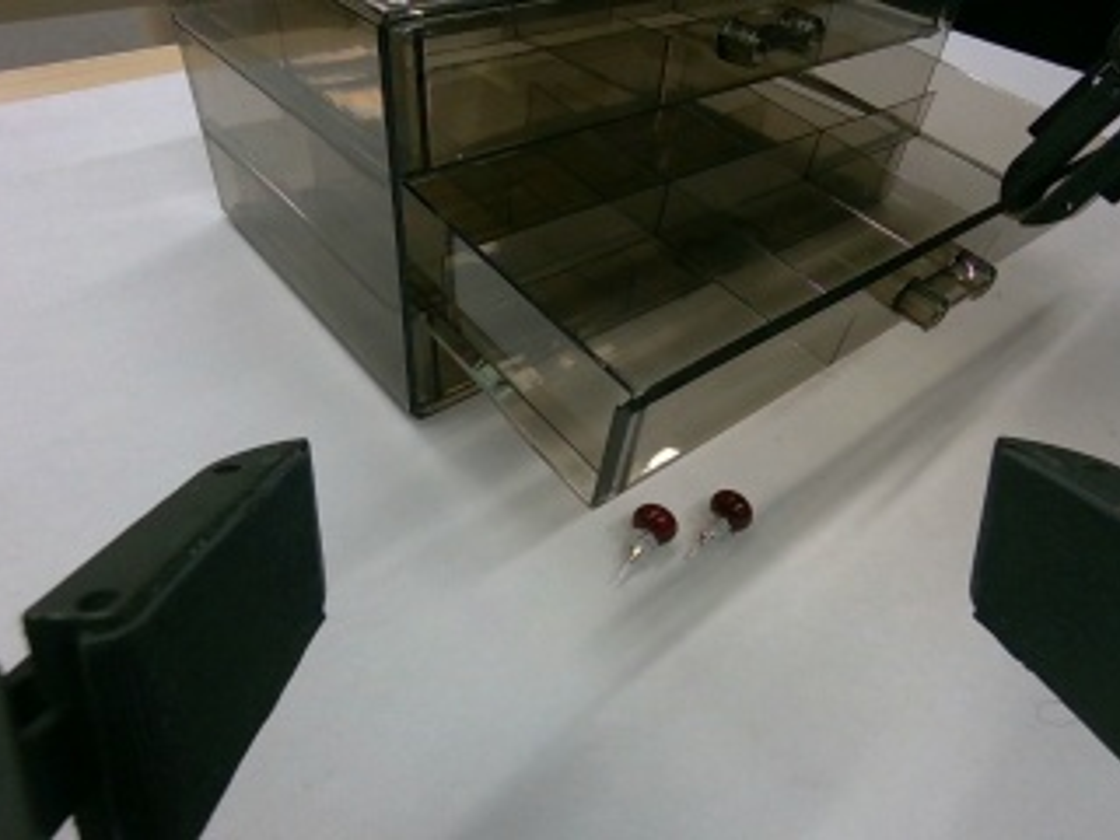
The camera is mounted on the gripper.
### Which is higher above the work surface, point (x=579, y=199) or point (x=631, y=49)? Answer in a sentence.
Of point (x=579, y=199) and point (x=631, y=49), point (x=631, y=49) is higher.

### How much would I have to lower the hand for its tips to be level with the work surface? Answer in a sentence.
The tool tip's height over the work surface is 0.067 m.

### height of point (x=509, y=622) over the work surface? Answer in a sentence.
Point (x=509, y=622) is 0.000 m above the work surface.

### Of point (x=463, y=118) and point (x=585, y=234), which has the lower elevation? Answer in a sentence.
Of point (x=463, y=118) and point (x=585, y=234), point (x=585, y=234) is lower.

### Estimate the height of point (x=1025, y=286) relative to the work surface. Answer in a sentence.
Point (x=1025, y=286) is 0.000 m above the work surface.

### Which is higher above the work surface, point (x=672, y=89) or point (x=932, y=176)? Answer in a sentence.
Of point (x=672, y=89) and point (x=932, y=176), point (x=672, y=89) is higher.

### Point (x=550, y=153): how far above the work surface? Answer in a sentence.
Relative to the work surface, the height of point (x=550, y=153) is 0.067 m.

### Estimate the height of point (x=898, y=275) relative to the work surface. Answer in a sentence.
Point (x=898, y=275) is 0.053 m above the work surface.

